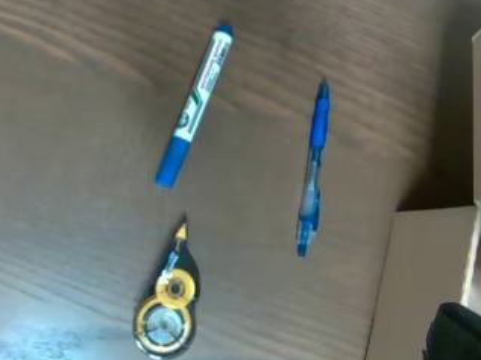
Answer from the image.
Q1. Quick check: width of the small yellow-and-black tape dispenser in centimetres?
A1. 3.7 cm

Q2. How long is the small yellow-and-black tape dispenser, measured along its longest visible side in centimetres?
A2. 9.3 cm

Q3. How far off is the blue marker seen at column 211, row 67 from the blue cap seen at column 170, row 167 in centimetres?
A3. 8.6 cm

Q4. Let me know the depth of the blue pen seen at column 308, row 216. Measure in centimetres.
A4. 39.6 cm

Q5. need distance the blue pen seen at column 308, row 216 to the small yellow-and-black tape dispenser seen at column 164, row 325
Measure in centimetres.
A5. 14.1 cm

